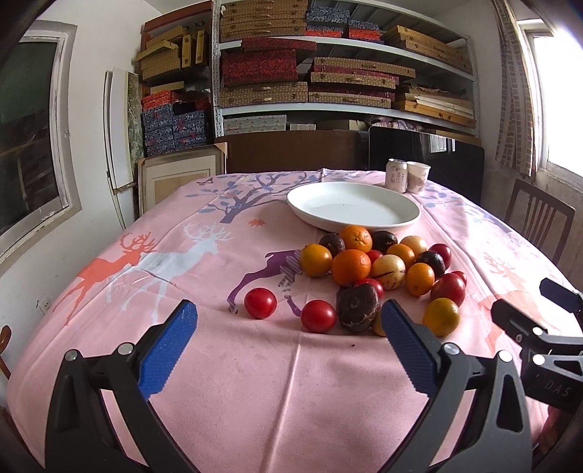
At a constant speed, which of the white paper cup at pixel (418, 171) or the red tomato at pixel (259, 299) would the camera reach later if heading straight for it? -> The white paper cup
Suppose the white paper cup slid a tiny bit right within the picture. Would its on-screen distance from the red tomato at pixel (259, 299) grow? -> Yes
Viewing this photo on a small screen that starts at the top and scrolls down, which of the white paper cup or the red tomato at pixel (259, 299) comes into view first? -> The white paper cup
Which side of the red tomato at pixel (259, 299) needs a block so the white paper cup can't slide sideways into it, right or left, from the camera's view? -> Right
